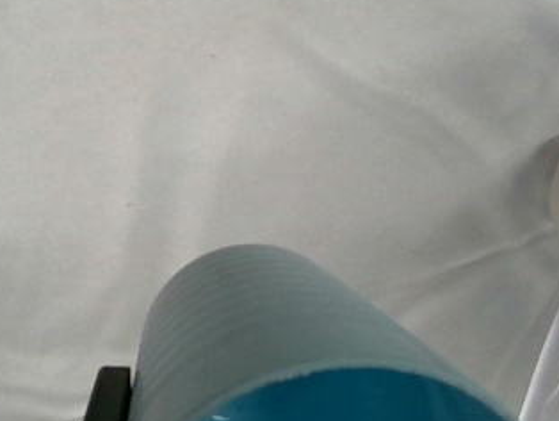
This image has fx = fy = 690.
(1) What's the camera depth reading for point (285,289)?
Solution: 14.9 centimeters
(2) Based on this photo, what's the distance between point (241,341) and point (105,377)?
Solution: 4.6 centimeters
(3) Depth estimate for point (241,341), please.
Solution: 12.4 centimeters
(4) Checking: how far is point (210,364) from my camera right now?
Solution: 12.1 centimeters
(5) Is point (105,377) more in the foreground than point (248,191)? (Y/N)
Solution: Y
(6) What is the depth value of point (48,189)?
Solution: 40.0 centimeters
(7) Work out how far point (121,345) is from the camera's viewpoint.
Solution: 43.2 centimeters
